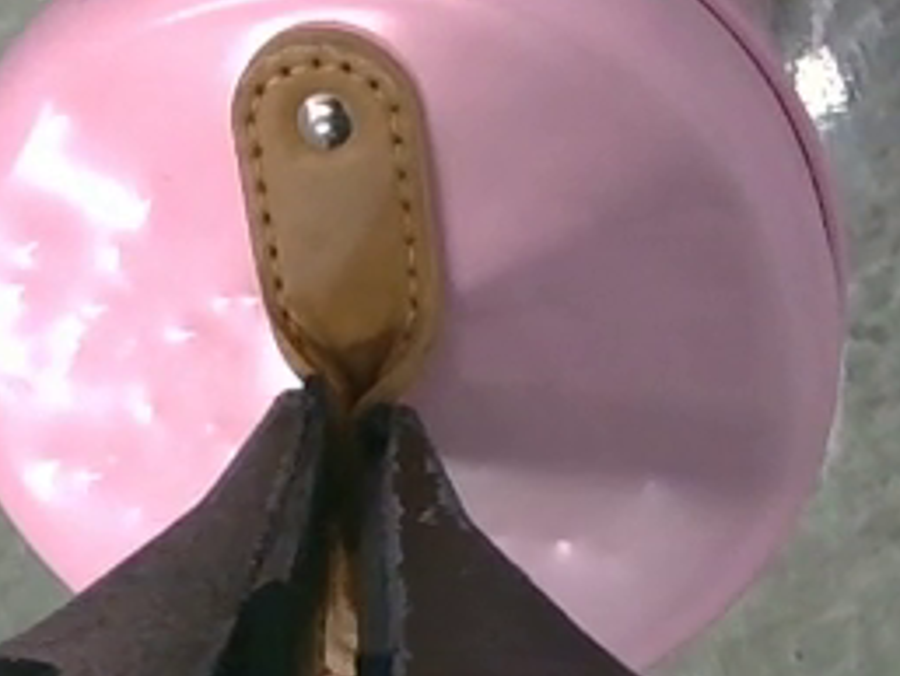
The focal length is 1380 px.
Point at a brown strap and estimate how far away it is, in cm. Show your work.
Pixel: (334, 159)
Endpoints: (249, 230), (433, 204)
Apparent span = sqrt((433 - 249)**2 + (230 - 204)**2) = 186 px
True span ~ 1.9 cm
Depth = focal length * true span / apparent span = 1380 * 1.9 / 186 = 14.1 cm
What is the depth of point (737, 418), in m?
0.148
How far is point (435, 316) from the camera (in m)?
0.142
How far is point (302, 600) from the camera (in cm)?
9.0
